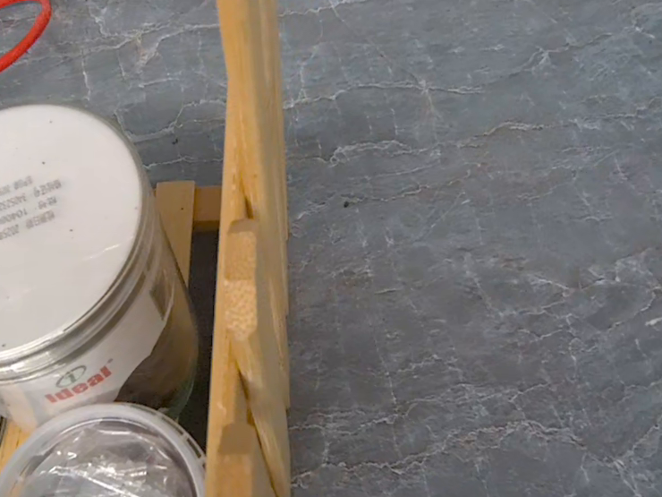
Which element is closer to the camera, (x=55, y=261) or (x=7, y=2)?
(x=55, y=261)

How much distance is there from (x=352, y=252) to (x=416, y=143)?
0.237 feet

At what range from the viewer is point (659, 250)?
30.9cm

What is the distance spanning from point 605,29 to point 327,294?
224 millimetres

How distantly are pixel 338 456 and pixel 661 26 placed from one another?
295 mm

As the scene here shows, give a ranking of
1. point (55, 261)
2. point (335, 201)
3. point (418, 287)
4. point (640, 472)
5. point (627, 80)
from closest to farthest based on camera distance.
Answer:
point (55, 261)
point (640, 472)
point (418, 287)
point (335, 201)
point (627, 80)

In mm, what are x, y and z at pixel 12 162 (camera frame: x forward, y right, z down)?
(176, -100, -25)

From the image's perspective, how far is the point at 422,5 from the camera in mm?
392

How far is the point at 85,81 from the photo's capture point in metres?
0.358

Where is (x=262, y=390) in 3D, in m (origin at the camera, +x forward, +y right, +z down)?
(0.120, -0.015, 0.027)

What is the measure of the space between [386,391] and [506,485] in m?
0.058

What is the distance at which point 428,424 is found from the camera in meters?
0.263

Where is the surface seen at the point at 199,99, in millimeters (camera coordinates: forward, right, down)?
(351, -80, -81)

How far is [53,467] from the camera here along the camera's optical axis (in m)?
0.168

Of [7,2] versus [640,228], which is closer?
[640,228]

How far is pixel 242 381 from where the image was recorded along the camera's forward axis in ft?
0.379

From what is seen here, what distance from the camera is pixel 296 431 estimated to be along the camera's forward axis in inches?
10.16

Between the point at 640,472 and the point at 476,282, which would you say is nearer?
the point at 640,472

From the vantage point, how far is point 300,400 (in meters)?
0.264

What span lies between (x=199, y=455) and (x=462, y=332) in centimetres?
15.2

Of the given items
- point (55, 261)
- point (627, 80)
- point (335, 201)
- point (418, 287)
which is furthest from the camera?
point (627, 80)

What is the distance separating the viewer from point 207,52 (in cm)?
37.1

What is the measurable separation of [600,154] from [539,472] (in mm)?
159
